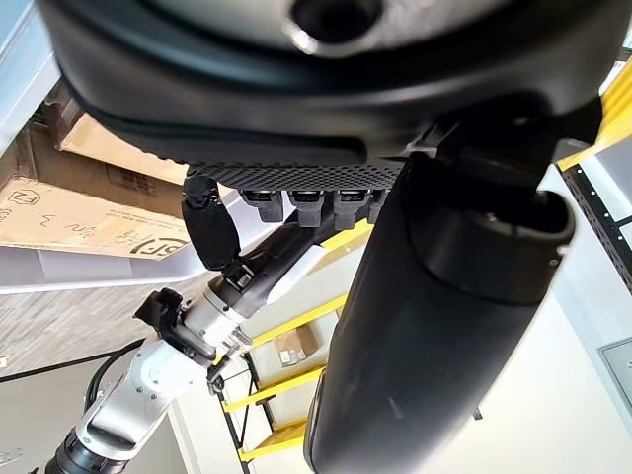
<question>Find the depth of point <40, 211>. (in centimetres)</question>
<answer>roughly 34.7 centimetres</answer>
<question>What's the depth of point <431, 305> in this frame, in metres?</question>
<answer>roughly 0.053 metres</answer>
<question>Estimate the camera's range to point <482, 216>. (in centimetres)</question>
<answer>roughly 4.8 centimetres</answer>
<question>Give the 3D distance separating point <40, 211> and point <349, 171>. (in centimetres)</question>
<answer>roughly 43.8 centimetres</answer>
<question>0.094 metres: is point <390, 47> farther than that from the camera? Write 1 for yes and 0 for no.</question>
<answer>0</answer>
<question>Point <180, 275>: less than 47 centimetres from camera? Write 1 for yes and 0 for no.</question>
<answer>0</answer>
